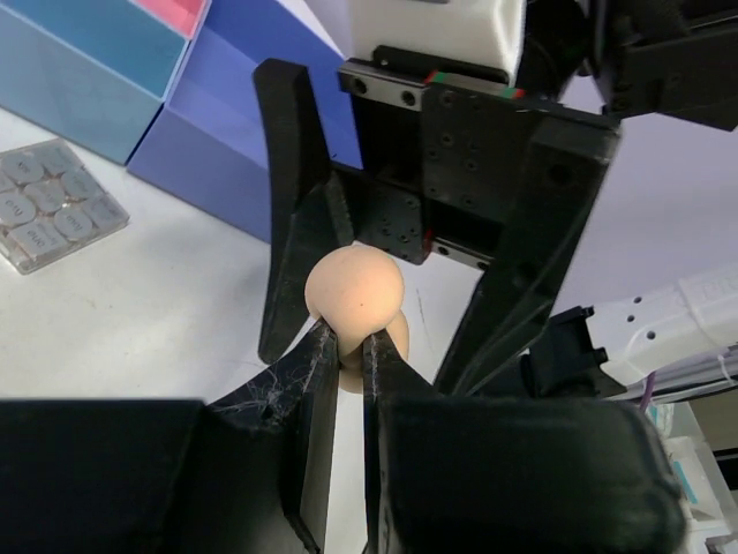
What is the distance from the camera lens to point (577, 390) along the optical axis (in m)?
0.406

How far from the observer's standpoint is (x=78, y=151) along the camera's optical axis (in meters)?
0.300

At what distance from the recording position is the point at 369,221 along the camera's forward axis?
0.712 ft

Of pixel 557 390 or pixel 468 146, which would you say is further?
pixel 557 390

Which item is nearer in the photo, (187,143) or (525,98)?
(525,98)

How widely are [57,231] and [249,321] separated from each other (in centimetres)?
13.4

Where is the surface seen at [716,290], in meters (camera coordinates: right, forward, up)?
(0.269, 0.346, -0.007)

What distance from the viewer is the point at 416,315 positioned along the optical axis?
19.52 inches

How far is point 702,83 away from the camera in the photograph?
178mm

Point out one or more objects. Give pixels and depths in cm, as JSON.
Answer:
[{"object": "grey palette", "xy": [52, 221], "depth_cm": 26.0}, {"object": "sponge", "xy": [354, 292], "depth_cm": 13.1}]

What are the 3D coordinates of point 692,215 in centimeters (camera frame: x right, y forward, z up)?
(43.5, 60.2, 8.8)

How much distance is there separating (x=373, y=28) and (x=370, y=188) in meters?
0.064

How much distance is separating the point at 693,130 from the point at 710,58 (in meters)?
0.487

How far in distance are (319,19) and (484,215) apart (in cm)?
62.3

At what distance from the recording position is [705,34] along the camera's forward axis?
164 millimetres

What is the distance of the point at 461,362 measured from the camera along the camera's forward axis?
159 millimetres

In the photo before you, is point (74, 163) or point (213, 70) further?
point (213, 70)

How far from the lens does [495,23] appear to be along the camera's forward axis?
0.432ft
